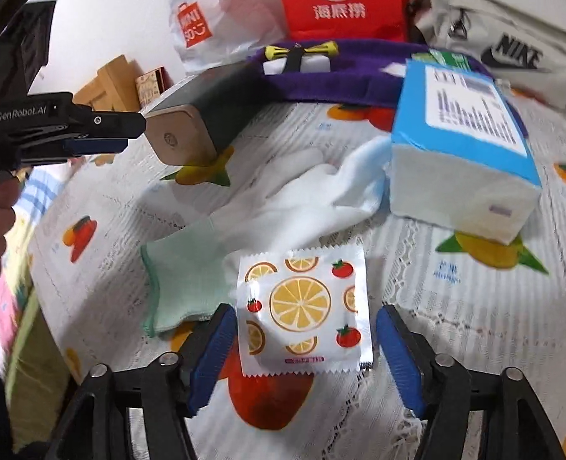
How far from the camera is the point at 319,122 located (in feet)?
0.783

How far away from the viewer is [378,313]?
0.107 m

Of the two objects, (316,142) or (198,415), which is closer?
(198,415)

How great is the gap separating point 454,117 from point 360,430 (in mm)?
170

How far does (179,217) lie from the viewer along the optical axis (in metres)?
0.196

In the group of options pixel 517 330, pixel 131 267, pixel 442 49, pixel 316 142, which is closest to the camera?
pixel 517 330

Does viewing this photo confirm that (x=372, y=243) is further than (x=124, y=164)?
No

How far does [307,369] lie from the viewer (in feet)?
0.352

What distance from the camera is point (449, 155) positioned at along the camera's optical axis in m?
0.099

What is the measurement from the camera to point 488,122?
10.7 cm

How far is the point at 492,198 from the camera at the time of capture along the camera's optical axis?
0.333ft

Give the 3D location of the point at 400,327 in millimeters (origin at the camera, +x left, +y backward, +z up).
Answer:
(-45, -88, -38)

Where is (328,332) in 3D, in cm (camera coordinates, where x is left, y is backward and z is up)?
(-2.0, -10.9, -4.7)

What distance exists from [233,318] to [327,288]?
46mm

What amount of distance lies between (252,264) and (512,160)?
0.149 meters

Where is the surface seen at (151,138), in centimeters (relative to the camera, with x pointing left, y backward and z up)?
(13.7, -22.9, 9.5)

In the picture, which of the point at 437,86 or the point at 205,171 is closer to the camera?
the point at 437,86

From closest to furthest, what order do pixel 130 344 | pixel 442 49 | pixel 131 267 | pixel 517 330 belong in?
pixel 517 330 < pixel 130 344 < pixel 131 267 < pixel 442 49

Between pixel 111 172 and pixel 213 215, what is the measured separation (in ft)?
0.776

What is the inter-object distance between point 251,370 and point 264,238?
2.80 inches

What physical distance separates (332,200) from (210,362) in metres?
0.103

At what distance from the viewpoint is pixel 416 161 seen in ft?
0.368

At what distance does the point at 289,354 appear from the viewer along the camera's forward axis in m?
0.110
